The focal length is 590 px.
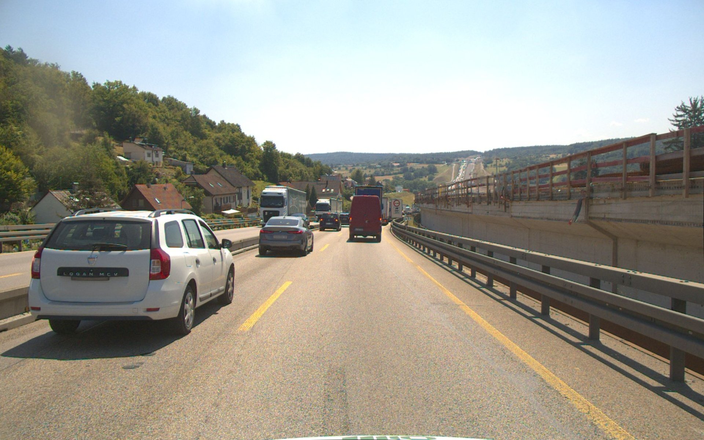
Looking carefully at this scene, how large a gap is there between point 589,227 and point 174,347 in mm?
18466

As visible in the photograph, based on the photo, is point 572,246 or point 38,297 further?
point 572,246

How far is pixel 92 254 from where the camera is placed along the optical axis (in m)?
6.18

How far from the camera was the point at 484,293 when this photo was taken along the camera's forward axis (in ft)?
40.0

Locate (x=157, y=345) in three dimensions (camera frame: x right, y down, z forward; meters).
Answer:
(-2.35, 1.44, 6.95)

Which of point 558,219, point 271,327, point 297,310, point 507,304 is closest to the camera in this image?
point 271,327

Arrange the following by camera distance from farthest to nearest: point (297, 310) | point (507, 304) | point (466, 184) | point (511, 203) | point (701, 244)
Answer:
point (466, 184) → point (511, 203) → point (701, 244) → point (507, 304) → point (297, 310)

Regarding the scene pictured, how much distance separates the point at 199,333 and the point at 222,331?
319mm

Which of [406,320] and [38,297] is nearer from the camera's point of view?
[38,297]

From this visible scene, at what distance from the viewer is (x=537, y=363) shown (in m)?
6.29

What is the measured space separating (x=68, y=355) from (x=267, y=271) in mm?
9524

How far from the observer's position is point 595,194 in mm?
20757

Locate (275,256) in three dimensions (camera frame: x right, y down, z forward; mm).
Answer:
(-3052, 1401, 21877)

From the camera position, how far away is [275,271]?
1602 centimetres

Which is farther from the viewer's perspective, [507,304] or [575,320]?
[507,304]

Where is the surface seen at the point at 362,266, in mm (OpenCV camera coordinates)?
(136, 1468, 18234)

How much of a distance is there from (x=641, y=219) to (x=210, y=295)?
45.9ft

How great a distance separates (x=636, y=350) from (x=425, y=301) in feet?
13.2

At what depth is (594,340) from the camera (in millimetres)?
7630

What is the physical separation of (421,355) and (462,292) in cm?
603

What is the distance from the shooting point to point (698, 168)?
15742 mm

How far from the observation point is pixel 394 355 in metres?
6.60

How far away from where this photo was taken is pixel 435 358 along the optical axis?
6.41m
